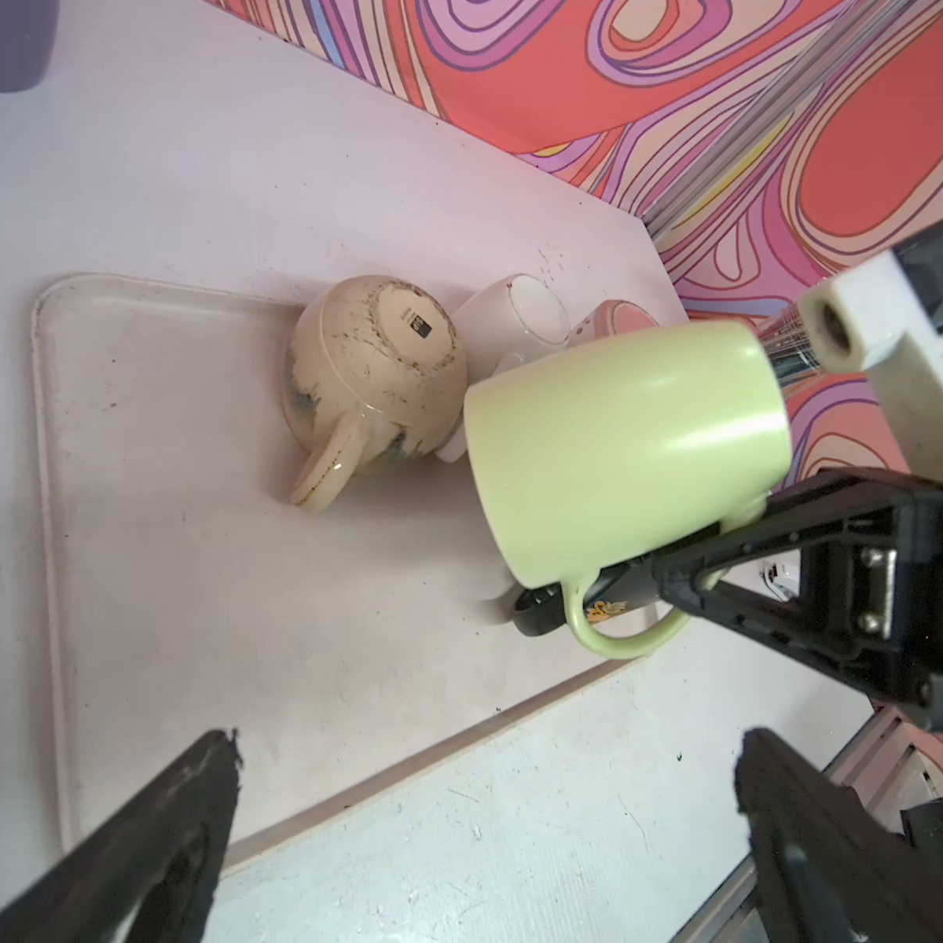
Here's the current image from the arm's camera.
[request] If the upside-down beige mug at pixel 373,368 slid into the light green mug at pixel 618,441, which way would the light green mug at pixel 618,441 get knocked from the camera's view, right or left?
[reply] right
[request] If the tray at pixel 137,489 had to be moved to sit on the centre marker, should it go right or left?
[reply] right
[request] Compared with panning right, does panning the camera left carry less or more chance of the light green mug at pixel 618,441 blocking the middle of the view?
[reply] less
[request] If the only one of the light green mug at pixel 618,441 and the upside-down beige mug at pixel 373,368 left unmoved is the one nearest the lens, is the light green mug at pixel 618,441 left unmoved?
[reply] yes
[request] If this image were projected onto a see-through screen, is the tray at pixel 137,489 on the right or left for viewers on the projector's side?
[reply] left
